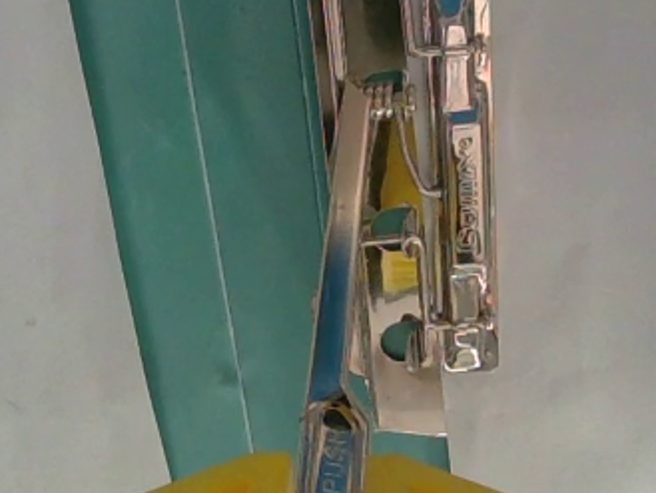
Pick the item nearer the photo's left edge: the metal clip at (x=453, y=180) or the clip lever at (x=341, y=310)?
The clip lever.
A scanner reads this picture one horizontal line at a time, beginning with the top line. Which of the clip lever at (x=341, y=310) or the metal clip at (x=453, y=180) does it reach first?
The metal clip.
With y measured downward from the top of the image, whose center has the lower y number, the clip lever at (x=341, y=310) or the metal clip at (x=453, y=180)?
The metal clip.
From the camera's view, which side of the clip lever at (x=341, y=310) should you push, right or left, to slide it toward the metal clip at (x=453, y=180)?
Left.
